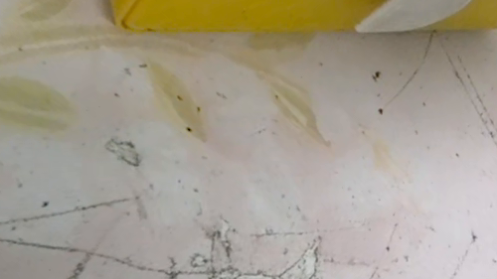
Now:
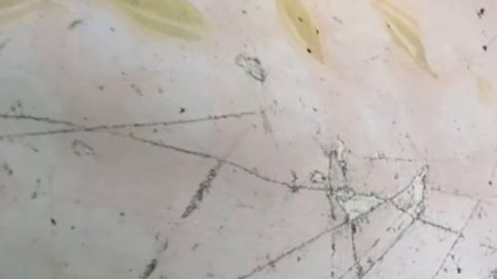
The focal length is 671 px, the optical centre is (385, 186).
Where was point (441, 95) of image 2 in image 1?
[334, 164]
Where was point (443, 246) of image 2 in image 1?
out of view
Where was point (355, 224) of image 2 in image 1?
out of view
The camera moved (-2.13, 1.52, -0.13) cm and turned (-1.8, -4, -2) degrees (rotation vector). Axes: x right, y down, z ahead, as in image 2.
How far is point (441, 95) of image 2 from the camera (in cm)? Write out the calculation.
Match in image 1: (334, 164)
Lens distortion: small, but non-square pixels can throw off triangulation
Depth ≈ 24.0 cm
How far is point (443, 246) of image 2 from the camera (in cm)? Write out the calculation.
Match in image 1: out of view, so can't triangulate
Depth ≈ 22.7 cm
